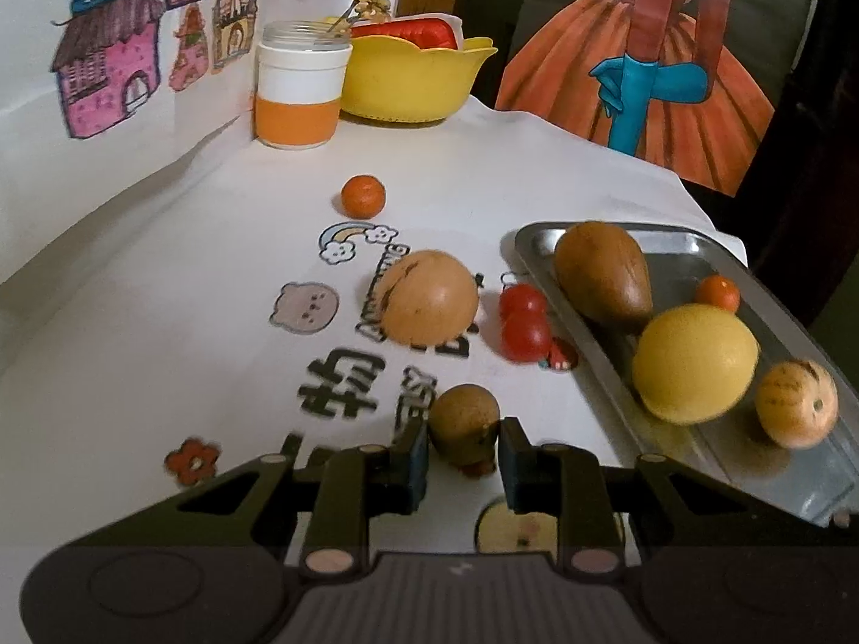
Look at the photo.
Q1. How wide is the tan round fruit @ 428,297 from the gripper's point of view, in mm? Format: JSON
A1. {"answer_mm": 49}

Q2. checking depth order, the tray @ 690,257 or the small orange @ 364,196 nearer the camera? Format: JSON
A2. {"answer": "small orange"}

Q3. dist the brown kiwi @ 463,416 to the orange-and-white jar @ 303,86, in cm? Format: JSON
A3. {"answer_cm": 31.6}

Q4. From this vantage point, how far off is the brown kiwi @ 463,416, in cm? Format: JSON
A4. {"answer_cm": 14.9}

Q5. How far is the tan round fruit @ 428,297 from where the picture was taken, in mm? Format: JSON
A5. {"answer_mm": 196}

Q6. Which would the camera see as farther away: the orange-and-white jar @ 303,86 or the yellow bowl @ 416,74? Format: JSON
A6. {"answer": "yellow bowl"}

